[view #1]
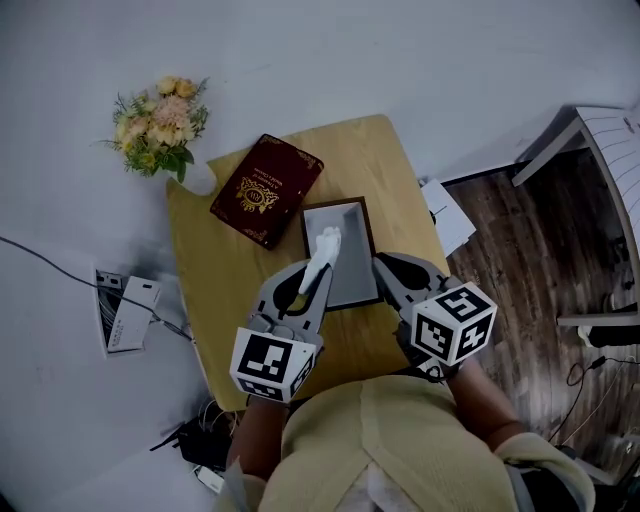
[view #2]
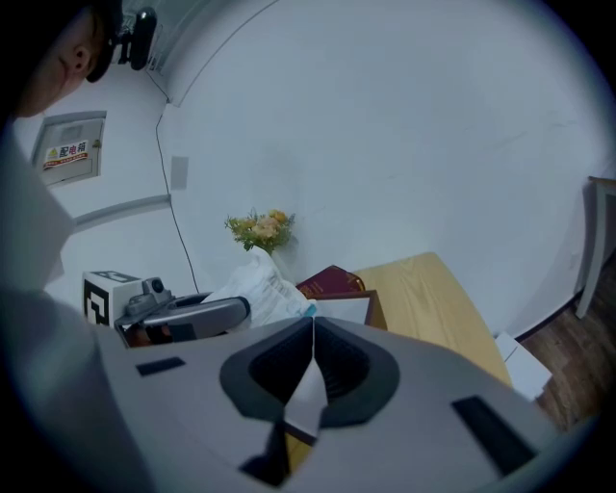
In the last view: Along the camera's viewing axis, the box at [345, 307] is 23.0 cm out.
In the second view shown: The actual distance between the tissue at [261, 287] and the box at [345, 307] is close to 15.4 cm.
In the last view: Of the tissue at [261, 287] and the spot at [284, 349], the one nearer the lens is the spot at [284, 349].
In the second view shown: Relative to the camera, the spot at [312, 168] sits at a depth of 40.8 cm.
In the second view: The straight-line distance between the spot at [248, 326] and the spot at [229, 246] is 63.5 cm.
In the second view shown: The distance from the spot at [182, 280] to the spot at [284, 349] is 111.6 cm.
